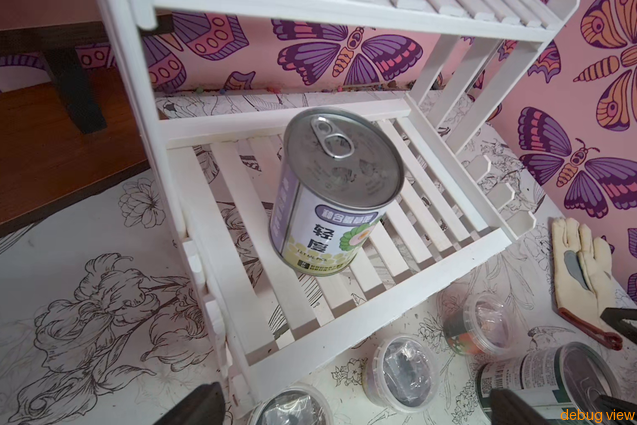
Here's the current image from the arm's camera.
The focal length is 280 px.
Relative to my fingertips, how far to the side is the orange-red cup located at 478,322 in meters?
0.147 to the right
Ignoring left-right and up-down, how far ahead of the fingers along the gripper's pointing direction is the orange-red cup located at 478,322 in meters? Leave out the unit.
0.198
